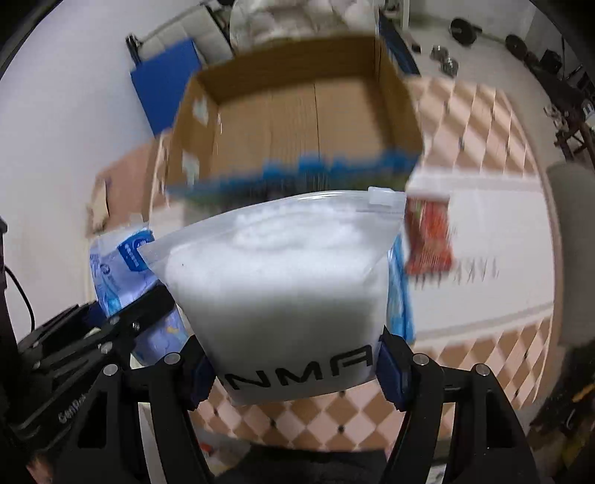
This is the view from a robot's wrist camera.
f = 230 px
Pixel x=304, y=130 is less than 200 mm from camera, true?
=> nope
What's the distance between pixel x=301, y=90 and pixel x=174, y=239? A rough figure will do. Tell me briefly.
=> Estimated: 392 mm.
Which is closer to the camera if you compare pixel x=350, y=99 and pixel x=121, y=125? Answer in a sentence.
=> That's pixel x=350, y=99.
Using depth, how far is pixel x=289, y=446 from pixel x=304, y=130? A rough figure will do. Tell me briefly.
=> ~538 mm
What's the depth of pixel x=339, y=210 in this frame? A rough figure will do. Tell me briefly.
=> Around 88 mm.
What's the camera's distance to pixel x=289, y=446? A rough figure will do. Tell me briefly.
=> Roughly 295 mm from the viewpoint.
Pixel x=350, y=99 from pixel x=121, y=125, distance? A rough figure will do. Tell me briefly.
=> Straight line: 830 mm.
